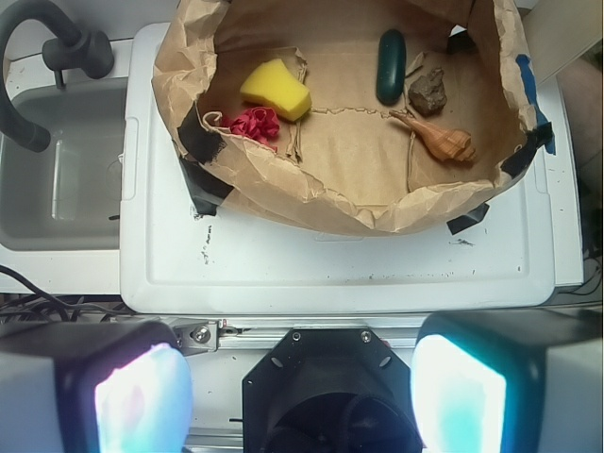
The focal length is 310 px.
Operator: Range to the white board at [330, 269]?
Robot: Estimated at 28.8 cm.
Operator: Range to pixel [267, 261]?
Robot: Estimated at 29.1 cm.
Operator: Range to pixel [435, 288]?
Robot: Estimated at 28.3 cm.
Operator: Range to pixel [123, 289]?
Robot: Estimated at 29.5 cm.
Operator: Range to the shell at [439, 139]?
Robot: Estimated at 26.5 cm.
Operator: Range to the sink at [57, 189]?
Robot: Estimated at 37.5 cm.
